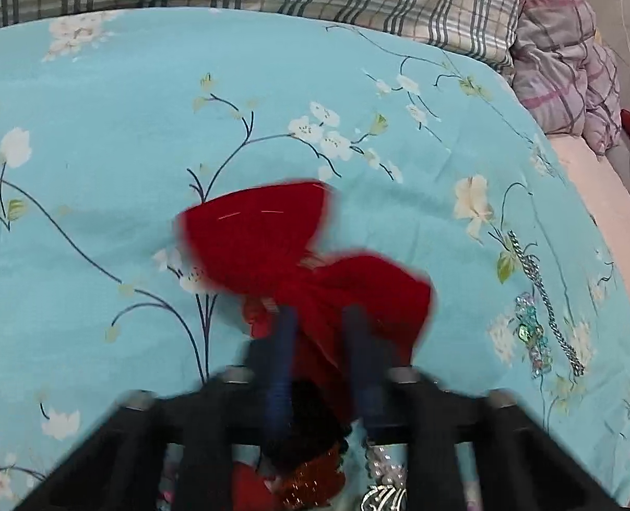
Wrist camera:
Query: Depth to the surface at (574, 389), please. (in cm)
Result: around 20 centimeters
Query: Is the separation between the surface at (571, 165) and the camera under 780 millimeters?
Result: yes
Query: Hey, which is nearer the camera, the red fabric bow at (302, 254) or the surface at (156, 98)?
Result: the red fabric bow at (302, 254)
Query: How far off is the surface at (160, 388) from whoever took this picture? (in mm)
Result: around 141 millimeters
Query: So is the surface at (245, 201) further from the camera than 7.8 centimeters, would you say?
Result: yes
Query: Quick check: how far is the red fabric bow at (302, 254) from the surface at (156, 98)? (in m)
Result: around 0.15 meters
